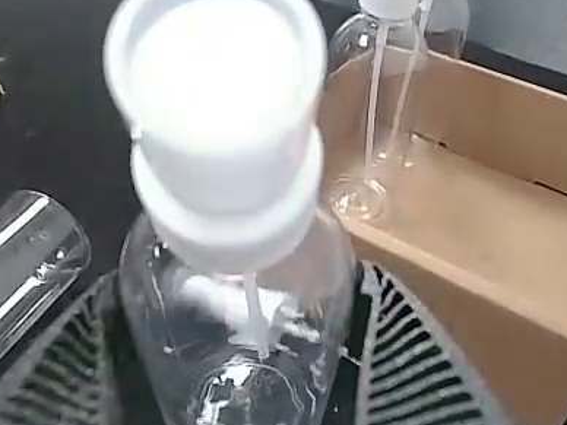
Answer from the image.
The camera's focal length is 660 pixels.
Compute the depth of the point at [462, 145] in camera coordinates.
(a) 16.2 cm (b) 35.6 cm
b
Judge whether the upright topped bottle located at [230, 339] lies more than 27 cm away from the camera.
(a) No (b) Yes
a
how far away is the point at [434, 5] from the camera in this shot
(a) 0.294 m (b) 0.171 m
a
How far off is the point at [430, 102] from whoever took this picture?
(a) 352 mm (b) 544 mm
a
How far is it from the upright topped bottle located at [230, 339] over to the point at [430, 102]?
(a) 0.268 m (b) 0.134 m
a
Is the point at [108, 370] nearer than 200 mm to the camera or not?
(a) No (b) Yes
b
